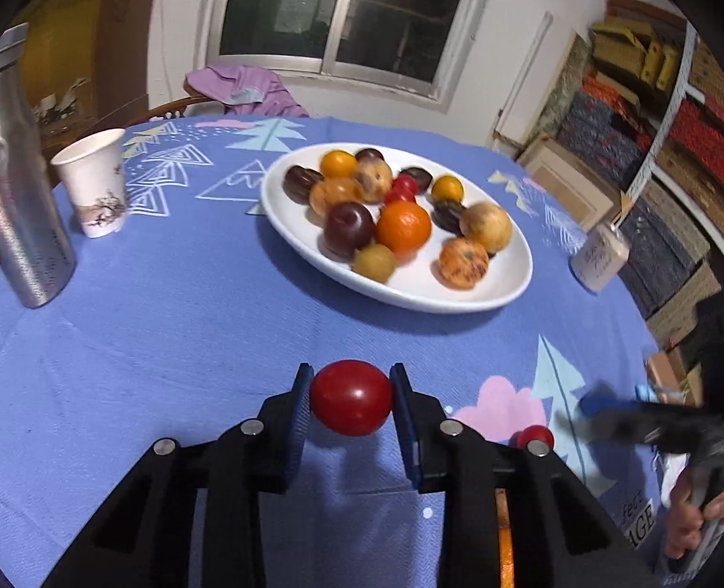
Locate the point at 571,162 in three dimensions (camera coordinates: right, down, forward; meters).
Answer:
(1.002, -0.630, 1.033)

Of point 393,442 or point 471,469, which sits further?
point 393,442

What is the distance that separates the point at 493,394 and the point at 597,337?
0.204 metres

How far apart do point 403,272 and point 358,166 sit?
12.0 cm

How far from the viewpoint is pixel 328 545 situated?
0.101 m

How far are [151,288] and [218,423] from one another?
0.360 ft

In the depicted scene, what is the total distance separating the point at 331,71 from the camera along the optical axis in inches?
41.40

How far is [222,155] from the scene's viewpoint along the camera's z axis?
304 millimetres

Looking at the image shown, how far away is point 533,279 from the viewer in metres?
0.291

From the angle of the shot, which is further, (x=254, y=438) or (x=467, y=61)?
(x=467, y=61)

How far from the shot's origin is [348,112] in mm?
1138

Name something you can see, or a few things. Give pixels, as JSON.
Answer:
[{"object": "white plate", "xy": [507, 291]}]

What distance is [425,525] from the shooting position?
0.382ft

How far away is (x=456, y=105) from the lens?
1.160m

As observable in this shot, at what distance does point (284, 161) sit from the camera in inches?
10.09

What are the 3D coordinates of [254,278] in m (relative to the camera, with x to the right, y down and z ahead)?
(-0.075, -0.011, 0.197)

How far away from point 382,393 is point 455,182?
10.60 inches

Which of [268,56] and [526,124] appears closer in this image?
[268,56]
